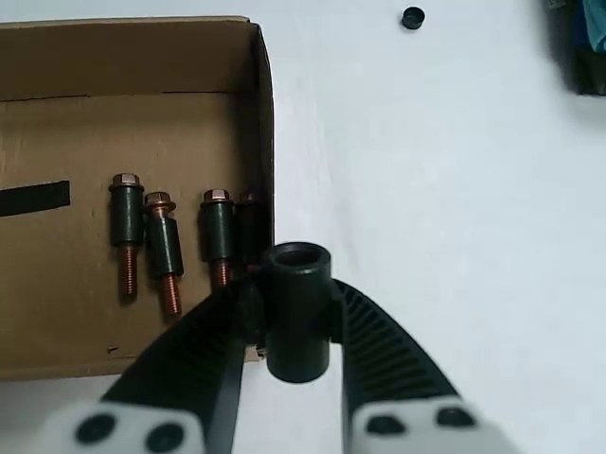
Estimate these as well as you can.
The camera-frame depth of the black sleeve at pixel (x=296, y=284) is 12.0 centimeters.
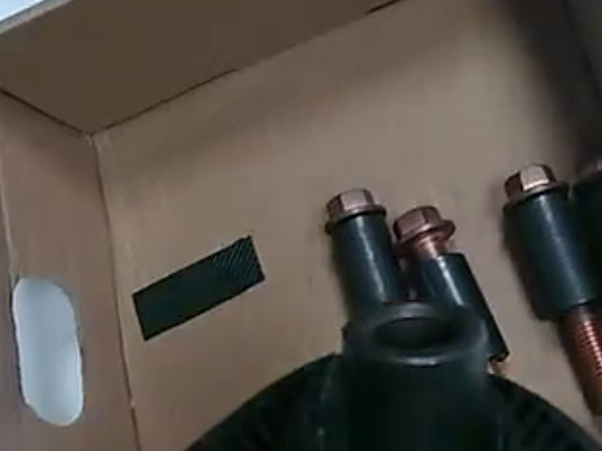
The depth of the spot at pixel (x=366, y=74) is 29.0 centimeters.
